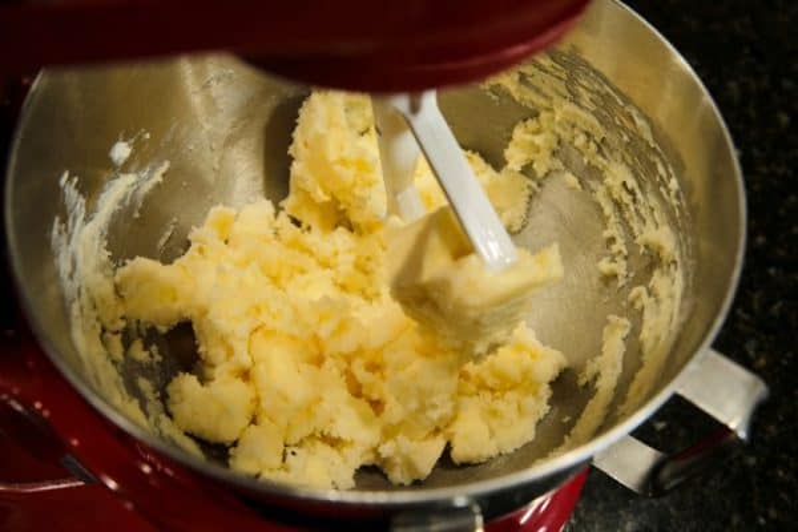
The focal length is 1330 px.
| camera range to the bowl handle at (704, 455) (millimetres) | 398 |
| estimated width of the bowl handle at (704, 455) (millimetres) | 26 |
